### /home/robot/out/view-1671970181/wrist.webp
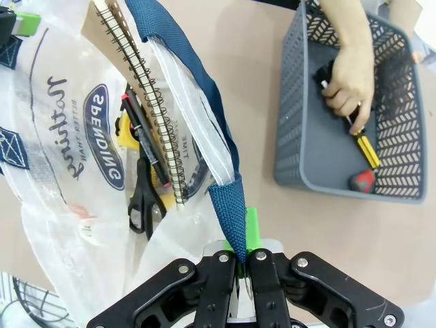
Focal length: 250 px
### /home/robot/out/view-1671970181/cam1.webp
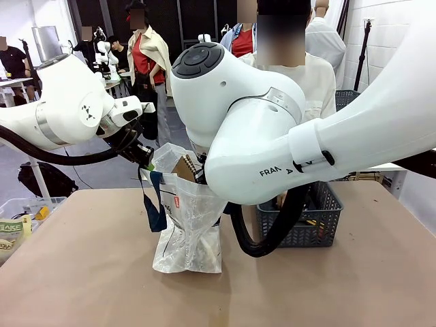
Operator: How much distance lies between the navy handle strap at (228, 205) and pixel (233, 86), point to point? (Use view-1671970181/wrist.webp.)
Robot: about 12.4 inches
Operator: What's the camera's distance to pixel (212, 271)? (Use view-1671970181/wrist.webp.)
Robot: about 3.8 inches
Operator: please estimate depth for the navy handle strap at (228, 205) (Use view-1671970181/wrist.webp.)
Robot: about 4.5 inches
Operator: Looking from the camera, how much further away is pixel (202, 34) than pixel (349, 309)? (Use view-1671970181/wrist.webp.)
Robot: about 12.4 inches
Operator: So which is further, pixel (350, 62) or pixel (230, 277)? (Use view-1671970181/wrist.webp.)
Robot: pixel (350, 62)
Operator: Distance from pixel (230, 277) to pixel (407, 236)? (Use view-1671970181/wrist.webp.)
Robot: about 19.3 inches
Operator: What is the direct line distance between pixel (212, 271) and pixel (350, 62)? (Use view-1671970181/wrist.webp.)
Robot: about 13.2 inches
